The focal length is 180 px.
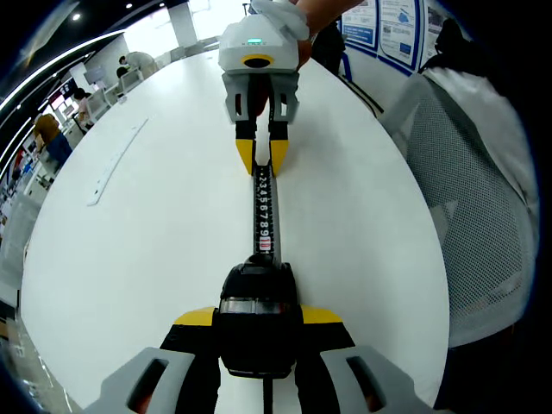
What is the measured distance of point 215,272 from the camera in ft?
0.579

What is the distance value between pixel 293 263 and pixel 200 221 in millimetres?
116

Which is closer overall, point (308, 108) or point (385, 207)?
point (385, 207)

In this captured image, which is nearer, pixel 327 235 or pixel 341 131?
pixel 327 235

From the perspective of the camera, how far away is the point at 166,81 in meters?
0.627

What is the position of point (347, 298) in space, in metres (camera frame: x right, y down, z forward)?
(0.080, 0.078, 0.153)

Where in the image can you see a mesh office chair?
[467,198]

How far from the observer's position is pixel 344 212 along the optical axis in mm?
198

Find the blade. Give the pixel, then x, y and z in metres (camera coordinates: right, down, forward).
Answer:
[263, 215], at (-0.002, -0.004, 0.196)

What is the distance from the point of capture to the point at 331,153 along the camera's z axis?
0.247 m

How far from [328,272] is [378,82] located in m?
2.567

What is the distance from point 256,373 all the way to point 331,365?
0.174 ft

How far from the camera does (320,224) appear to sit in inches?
7.60

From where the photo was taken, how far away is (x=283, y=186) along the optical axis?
222 millimetres

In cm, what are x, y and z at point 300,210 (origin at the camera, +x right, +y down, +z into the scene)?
(4.0, -0.9, 20.4)

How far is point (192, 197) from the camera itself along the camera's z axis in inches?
8.89

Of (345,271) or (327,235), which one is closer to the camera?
(345,271)

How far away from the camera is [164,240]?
199 millimetres

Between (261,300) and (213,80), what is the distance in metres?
0.673
